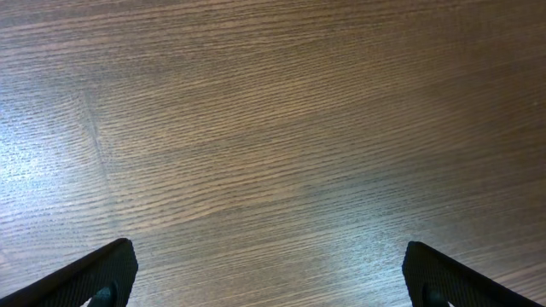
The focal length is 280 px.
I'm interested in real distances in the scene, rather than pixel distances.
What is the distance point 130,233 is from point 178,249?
34mm

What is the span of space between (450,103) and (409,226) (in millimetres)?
102

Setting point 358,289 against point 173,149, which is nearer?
point 173,149

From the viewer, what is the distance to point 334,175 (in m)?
0.207

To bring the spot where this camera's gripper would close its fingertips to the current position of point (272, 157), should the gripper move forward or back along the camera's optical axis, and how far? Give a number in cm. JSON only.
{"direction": "forward", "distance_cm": 10.5}

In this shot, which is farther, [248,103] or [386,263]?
[386,263]

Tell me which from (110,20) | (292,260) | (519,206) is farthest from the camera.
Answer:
(519,206)

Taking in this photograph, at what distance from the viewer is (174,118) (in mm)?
188

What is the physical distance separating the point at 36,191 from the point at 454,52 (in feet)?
1.032

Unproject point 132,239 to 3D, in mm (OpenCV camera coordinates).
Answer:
(-96, 60, 191)

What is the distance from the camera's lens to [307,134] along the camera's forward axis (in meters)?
0.201

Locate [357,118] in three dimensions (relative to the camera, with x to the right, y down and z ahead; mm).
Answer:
(65, -25, 205)

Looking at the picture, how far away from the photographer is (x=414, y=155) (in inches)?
8.43

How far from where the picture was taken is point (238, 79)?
0.191m

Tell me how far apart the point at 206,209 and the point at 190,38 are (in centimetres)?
11.7

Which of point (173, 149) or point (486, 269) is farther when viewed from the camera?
point (486, 269)

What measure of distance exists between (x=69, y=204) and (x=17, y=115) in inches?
2.54

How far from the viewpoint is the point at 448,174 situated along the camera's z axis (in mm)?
220

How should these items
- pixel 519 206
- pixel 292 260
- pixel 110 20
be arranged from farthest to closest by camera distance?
1. pixel 519 206
2. pixel 292 260
3. pixel 110 20

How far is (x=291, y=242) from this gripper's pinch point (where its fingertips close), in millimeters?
118

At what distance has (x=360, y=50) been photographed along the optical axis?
0.201 m

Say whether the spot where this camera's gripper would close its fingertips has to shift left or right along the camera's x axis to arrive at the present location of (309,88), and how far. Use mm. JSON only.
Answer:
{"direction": "right", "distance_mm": 28}

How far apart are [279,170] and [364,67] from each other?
0.098 meters

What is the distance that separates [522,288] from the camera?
240 mm

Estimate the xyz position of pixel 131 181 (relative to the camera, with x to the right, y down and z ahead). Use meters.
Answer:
(-0.094, 0.020, 0.188)

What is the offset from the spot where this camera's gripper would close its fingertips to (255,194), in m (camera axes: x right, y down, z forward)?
(-0.011, -0.004, 0.105)

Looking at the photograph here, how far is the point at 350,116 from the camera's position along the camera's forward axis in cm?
20.4
